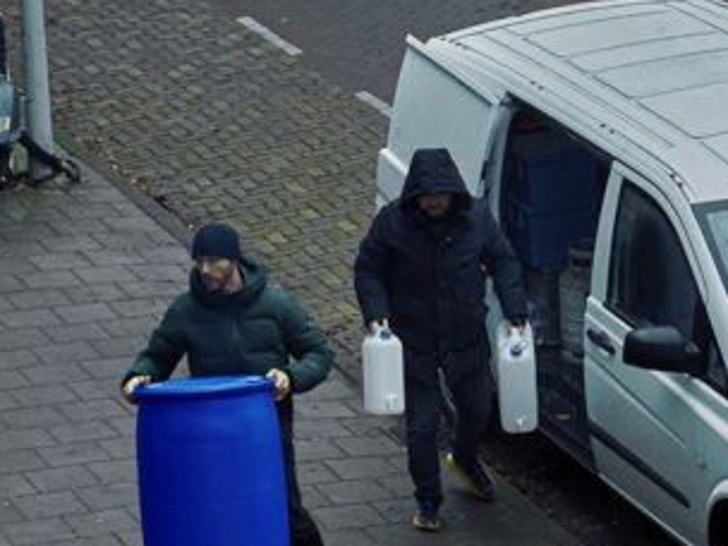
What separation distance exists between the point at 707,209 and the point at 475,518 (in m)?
1.79

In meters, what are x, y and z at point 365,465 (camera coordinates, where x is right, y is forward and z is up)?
(0.01, 12.71, -0.86)

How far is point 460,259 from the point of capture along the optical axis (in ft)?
38.3

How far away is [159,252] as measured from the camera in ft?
50.0

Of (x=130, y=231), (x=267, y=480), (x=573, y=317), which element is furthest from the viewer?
(x=130, y=231)

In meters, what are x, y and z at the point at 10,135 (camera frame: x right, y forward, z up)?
(-1.93, 15.64, 0.75)

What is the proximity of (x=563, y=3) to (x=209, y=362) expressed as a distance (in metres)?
9.59

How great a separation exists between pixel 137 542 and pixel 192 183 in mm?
4997

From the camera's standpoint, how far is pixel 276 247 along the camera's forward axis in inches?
607

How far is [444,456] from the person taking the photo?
1289 centimetres

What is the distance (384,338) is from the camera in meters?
11.5

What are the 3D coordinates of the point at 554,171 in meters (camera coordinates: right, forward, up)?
(0.85, 12.74, 0.46)

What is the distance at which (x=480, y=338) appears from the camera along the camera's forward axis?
1192 cm

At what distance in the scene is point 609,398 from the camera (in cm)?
1175

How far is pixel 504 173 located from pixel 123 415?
2088 mm

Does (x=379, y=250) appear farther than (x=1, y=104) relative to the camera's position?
No

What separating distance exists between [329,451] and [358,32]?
6.78 m

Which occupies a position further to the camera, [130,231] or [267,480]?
[130,231]

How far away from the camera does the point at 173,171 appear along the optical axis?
16671mm

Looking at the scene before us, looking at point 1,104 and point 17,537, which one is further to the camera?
point 1,104

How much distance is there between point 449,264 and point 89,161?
5.48m

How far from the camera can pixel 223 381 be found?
33.2 ft

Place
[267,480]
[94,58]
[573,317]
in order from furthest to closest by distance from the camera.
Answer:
[94,58]
[573,317]
[267,480]
